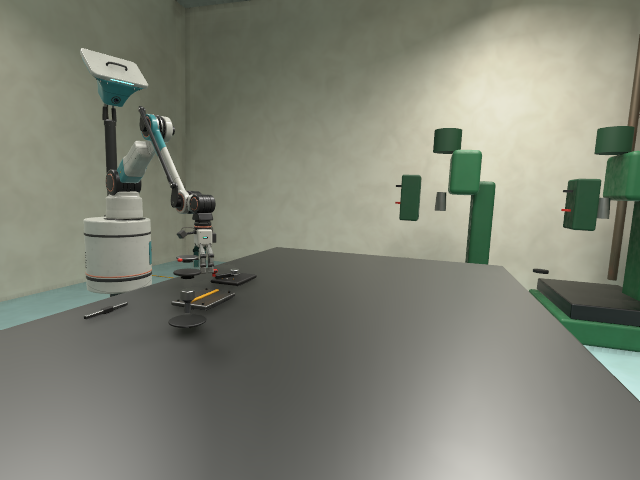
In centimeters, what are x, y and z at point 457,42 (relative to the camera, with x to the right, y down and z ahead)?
(187.1, -268.7, 514.4)

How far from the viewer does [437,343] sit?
0.982 metres

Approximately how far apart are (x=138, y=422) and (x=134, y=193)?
1.475 metres

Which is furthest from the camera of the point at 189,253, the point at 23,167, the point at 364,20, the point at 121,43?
the point at 189,253

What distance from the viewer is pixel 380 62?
5.460 meters

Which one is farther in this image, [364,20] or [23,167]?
[364,20]

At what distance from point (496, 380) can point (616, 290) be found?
4.125 metres

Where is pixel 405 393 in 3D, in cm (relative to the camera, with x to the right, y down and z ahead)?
(16.4, 29.4, 72.4)

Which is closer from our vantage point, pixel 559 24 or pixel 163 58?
pixel 559 24

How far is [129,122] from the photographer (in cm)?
531.7

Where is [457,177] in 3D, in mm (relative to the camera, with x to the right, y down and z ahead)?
(1366, -621, 3755)

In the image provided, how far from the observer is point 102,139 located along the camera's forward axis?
491.1 centimetres

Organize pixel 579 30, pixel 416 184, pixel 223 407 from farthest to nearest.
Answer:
pixel 579 30, pixel 416 184, pixel 223 407

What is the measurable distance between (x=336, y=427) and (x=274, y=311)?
2.009 feet

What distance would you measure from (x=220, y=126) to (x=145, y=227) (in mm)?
4888

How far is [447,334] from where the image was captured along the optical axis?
105.0 cm

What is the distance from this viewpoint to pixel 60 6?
167.49 inches

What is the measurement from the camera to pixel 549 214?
5037mm

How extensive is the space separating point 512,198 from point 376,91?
7.989ft

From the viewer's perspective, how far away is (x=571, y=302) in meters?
3.358

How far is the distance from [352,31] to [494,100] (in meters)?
2.253

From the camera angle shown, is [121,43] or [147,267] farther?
[121,43]

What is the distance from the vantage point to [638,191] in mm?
3337
